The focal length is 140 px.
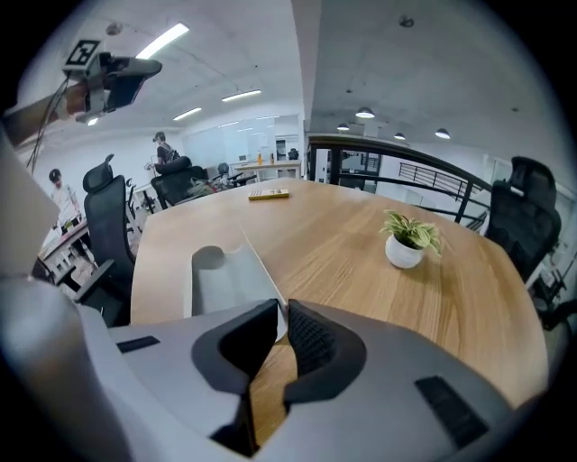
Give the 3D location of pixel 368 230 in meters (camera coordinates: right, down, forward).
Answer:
(0.180, -0.003, 0.273)

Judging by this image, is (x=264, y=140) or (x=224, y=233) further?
(x=264, y=140)

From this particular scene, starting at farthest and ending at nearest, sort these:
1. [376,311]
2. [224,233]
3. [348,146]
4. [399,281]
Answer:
1. [348,146]
2. [224,233]
3. [399,281]
4. [376,311]

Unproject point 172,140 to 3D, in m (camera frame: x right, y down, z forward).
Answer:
(-5.160, -4.158, 4.348)

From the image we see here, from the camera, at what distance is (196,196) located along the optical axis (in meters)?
0.92

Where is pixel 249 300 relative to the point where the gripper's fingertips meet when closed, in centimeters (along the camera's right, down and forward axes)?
(-3.5, 2.3, 3.3)

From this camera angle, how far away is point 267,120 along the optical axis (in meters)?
3.98

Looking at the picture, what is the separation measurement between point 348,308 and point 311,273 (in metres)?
0.07

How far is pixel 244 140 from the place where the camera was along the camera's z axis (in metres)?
4.34

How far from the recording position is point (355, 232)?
269 millimetres

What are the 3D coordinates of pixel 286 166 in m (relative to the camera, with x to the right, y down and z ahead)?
(-0.006, -0.920, 1.793)

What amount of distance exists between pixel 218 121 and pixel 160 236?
6.14 m

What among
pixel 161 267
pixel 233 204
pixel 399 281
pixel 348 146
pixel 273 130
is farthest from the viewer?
pixel 273 130

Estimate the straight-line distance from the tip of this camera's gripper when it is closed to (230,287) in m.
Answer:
0.07

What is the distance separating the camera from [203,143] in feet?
14.59

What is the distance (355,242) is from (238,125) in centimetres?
585.1

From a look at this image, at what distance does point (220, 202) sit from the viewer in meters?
0.47

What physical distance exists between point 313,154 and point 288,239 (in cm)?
75.0

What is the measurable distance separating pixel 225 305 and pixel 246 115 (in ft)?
19.33

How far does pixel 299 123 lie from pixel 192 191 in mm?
4752

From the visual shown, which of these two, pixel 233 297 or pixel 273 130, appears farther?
pixel 273 130

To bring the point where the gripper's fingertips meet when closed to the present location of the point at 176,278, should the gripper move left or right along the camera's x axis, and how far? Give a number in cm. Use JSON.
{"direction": "left", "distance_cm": 17.2}

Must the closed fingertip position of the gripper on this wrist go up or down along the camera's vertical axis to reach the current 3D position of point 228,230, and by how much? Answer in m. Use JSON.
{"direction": "up", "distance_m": 0.057}

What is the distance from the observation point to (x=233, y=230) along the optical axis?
0.29 m

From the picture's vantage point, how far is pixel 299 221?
0.32 m

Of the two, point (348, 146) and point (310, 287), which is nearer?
point (310, 287)

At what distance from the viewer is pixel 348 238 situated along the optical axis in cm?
25.1
